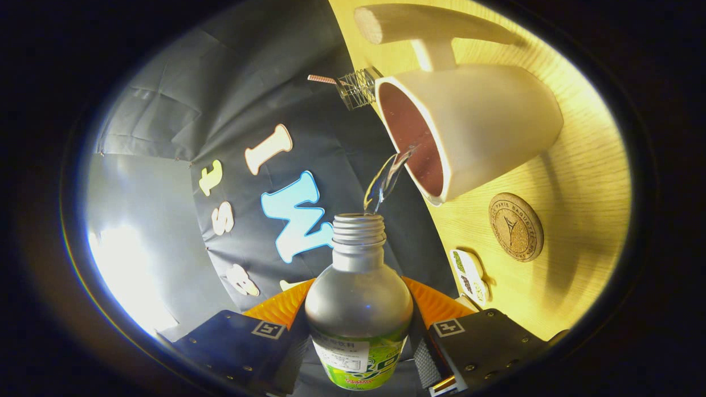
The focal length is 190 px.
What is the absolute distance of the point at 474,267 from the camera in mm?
258

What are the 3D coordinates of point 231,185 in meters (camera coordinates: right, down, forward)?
(-0.622, -0.082, 0.812)

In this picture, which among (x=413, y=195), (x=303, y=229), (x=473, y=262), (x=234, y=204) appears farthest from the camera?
(x=234, y=204)

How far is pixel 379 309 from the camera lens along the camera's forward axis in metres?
0.078

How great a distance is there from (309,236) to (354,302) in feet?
2.050

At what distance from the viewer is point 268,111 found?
2.516 ft

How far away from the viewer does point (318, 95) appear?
707 millimetres

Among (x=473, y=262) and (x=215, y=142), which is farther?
(x=215, y=142)

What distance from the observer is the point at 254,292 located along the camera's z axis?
0.762 meters

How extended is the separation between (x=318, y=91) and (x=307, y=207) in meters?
0.597

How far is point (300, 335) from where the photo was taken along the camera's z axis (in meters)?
0.073

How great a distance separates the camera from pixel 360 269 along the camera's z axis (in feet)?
0.308

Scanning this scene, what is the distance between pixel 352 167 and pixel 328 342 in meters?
0.612

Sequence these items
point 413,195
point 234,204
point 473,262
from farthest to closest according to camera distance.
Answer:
1. point 234,204
2. point 413,195
3. point 473,262

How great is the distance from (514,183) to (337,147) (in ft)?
2.006

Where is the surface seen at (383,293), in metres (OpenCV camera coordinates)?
(0.015, 0.057, 0.085)

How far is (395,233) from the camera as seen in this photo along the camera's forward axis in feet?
1.969

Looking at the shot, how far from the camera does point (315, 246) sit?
66.8 cm

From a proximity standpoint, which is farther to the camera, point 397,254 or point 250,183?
point 250,183

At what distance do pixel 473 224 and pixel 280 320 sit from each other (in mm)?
287

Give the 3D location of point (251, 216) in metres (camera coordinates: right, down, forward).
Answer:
(-0.467, 0.088, 0.763)

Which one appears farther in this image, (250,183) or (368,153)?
(250,183)

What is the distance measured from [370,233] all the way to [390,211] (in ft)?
1.720
